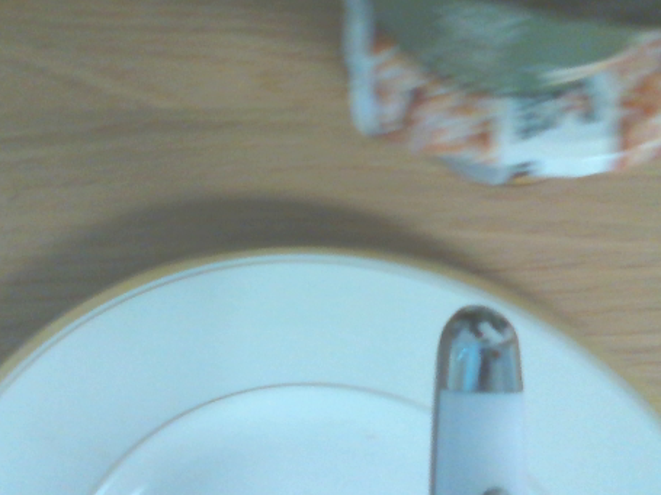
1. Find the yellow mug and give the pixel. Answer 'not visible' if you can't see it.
not visible
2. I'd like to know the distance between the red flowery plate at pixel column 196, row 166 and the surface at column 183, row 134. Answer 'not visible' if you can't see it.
not visible
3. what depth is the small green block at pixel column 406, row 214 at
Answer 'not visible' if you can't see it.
not visible
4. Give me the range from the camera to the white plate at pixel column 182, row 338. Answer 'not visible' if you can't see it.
about 26.7 cm
